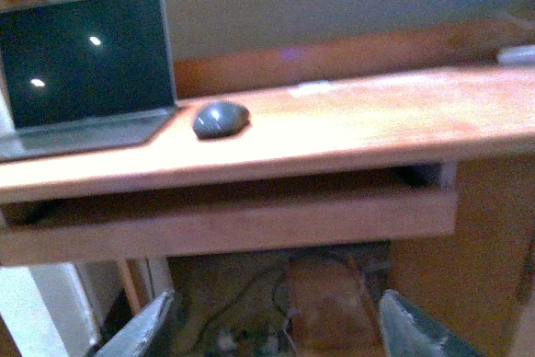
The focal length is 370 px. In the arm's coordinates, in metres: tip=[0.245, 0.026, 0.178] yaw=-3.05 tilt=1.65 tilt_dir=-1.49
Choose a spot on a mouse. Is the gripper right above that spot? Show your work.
Mouse: at (222, 118)
Going straight down, the gripper lands: below the image
Error right in the image ≈ -0.038 m
Error up in the image ≈ 0.379 m
Image right, in the arm's axes = (cos(yaw), sin(yaw)) = (cos(-3.05), sin(-3.05)) = (-0.996, -0.091)
Image up, in the arm's axes = (-sin(yaw), cos(yaw)) = (0.091, -0.996)
Move = error right × image right + error up × image up = -0.038 × (-0.996, -0.091) + 0.379 × (0.091, -0.996) = (0.072, -0.374) m
Goal = tip + move = (0.245, 0.026) + (0.072, -0.374) = (0.317, -0.348) m
Distance to move = √(0.072² + (-0.374)²) = 0.381 m
Lined up (within 0.02 m)? 0.381 ≥ 0.02, so no
